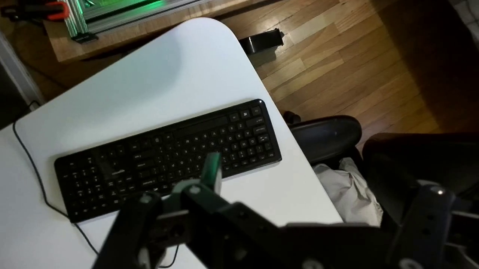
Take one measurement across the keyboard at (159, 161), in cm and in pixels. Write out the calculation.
Actual size ≈ 45.3 cm
Endpoints: (60, 192), (273, 127)
Apparent size = √((273 - 60)² + (192 - 127)²) = 223 px
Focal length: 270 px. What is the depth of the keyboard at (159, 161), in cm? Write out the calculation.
Distance from the camera = focal length · actual size / apparent size = 270 · 45.3 / 223 = 54.8 cm
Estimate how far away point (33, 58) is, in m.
1.323
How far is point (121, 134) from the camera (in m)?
0.577
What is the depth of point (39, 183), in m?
0.577
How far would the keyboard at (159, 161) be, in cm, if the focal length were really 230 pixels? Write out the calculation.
Distance from the camera = focal length · actual size / apparent size = 230 · 45.3 / 223 = 46.7 cm
